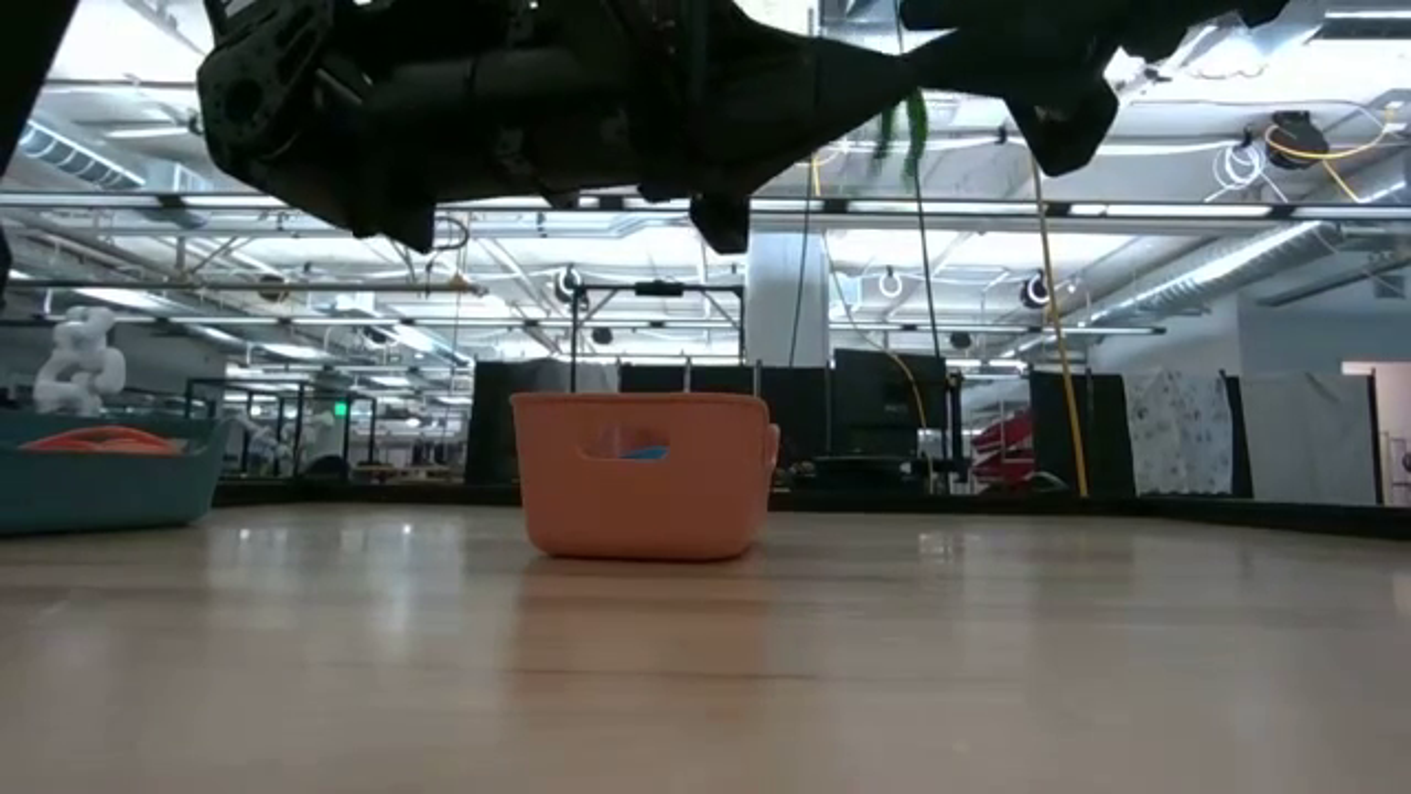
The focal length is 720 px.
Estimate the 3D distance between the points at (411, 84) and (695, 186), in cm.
11.5
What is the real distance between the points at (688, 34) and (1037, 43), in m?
0.152
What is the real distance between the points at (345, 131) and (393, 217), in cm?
4.2
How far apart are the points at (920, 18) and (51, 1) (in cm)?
44.2
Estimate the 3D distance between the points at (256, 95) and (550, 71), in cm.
11.9
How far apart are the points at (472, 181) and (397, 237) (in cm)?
4.1
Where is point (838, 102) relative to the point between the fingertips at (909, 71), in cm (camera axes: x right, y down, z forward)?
-2.5, 1.3, -0.5
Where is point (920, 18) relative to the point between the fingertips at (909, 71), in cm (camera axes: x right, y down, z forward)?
0.8, -2.6, 1.4
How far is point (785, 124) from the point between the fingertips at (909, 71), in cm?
4.7
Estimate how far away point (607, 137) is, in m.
0.252
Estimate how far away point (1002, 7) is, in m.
0.253
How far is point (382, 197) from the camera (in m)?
0.286
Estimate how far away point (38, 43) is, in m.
0.379
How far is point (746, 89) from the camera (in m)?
0.251
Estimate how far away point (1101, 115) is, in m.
0.318
